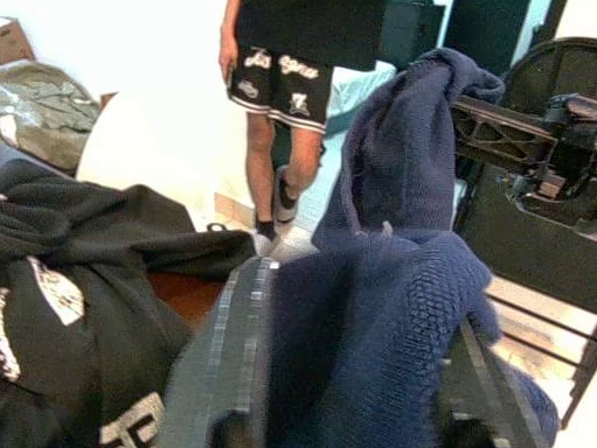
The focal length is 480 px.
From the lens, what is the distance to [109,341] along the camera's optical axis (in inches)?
13.71

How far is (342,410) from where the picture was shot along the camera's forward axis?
0.087 meters

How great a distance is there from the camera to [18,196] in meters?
0.407

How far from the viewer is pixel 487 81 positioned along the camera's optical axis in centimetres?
22.3

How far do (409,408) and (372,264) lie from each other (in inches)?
1.21

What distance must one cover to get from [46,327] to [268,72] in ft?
4.048

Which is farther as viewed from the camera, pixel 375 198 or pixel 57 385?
pixel 57 385

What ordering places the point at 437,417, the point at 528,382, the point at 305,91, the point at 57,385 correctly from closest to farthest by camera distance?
the point at 437,417 → the point at 528,382 → the point at 57,385 → the point at 305,91

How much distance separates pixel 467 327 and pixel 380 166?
0.428 ft

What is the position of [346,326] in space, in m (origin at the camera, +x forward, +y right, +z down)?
(0.098, 0.010, 0.021)

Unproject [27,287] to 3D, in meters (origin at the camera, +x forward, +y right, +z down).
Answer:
(0.360, -0.207, 0.049)

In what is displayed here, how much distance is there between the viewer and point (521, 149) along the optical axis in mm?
227

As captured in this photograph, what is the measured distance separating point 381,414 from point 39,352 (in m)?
0.321

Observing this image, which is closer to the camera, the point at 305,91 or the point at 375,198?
the point at 375,198

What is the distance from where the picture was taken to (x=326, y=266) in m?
0.106

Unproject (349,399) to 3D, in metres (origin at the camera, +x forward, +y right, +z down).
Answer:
(0.085, 0.009, 0.031)

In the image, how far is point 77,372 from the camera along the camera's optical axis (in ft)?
1.077

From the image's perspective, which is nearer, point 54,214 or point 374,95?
point 374,95

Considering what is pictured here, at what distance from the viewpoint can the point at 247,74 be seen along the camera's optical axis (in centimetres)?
144.6

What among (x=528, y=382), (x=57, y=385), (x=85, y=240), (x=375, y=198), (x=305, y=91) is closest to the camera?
(x=528, y=382)

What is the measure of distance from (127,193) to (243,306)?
45.4 cm

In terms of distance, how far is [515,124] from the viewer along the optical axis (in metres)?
0.222

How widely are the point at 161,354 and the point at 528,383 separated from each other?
315 mm
